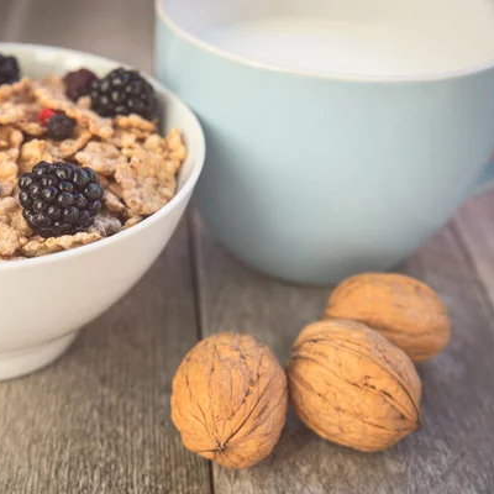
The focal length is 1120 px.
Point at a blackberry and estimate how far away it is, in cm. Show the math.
Position in the image: (59, 198)
Opposite edges: (20, 199), (100, 198)
Span in the image = √((100 - 20)² + (199 - 198)²) = 80 px
True span ≈ 2.4 cm
Distance = focal length · true span / span in the image = 1120 · 2.4 / 80 = 33.6 cm
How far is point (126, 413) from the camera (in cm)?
36.9
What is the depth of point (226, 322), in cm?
41.0
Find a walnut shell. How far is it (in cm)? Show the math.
Position in the image: (230, 400)
Opposite edges: (226, 332), (234, 467)
Span in the image = √((234 - 226)² + (467 - 332)²) = 135 px
True span ≈ 4.1 cm
Distance = focal length · true span / span in the image = 1120 · 4.1 / 135 = 34.0 cm
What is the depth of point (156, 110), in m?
0.41
